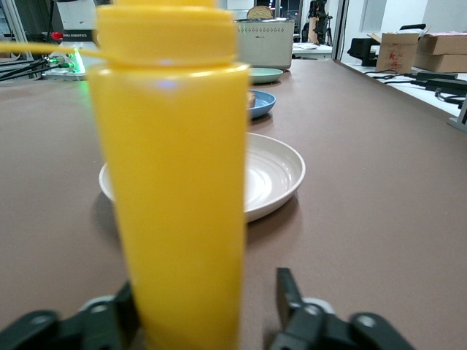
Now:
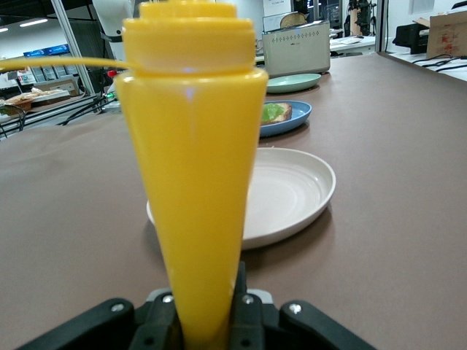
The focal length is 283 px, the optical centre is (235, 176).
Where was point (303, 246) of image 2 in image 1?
[272, 229]
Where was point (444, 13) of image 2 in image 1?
[394, 32]
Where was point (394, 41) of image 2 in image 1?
[348, 52]
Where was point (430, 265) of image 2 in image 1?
[391, 252]
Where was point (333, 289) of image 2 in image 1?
[303, 273]
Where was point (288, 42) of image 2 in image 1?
[253, 34]
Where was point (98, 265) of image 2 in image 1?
[34, 241]
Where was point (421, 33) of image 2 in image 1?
[372, 48]
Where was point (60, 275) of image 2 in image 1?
out of view
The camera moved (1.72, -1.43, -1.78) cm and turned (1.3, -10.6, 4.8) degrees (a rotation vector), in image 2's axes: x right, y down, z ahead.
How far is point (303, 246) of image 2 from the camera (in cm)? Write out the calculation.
Same point in image 1: (272, 229)
Lens distortion: small
With the camera's turn undone = (272, 229) rotated by (-1.3, 10.6, -4.8) degrees = (332, 232)
Shift in x = 332 − 303 = 29 px
Pixels from centre = 332 − 235 = 97 px
Depth = (focal length × move right − pixels from centre × move ahead) / shift = (283 × 1.72 − 97 × (-1.78)) / 29 = (486.76 − (-172.66)) / 29 = 659.42 / 29 = 22.7 cm
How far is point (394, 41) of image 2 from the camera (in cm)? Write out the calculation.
Same point in image 1: (348, 52)
Lens distortion: small
With the camera's turn undone = (348, 52) rotated by (-1.3, 10.6, -4.8) degrees = (401, 36)
Shift in x = 401 − 394 = 7 px, too small to triangulate
Depth by eye ≈ 128.3 cm
